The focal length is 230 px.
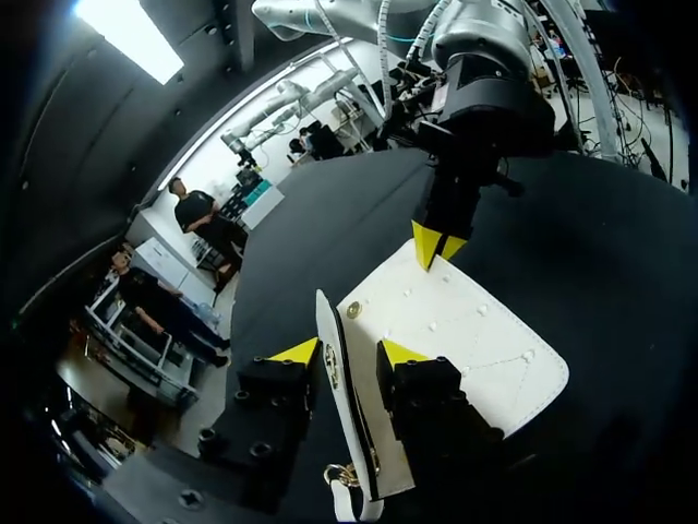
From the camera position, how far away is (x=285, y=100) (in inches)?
46.58

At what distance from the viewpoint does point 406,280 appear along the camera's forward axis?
203mm

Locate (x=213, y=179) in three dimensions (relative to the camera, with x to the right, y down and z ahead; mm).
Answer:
(-3163, -1863, 4488)

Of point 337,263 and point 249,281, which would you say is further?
point 249,281

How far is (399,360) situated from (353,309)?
0.125m

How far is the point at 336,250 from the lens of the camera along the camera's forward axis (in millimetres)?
450

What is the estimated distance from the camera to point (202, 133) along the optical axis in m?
4.003

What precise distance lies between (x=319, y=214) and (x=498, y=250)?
1.776 ft

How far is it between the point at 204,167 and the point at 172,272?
249.3 cm

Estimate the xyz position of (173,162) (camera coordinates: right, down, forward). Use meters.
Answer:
(-4.147, -2.308, 3.943)

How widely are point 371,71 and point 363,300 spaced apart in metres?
5.959

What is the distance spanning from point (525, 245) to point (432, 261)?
11.4 cm

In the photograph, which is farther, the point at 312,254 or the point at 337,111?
the point at 337,111

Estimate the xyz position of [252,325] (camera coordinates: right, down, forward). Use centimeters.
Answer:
(-21.5, 14.8, 47.0)

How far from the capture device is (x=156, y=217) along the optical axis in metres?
4.082

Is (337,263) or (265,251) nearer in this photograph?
(337,263)

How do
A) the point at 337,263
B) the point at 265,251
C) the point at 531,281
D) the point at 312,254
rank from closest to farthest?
the point at 531,281, the point at 337,263, the point at 312,254, the point at 265,251

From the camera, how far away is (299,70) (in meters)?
3.865

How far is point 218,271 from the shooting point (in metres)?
4.750

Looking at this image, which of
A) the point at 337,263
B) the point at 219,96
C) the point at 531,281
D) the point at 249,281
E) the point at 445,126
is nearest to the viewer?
the point at 445,126

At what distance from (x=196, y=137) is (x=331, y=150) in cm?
328.2

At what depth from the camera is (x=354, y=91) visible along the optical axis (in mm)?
1722

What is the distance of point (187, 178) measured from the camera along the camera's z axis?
4.244 m
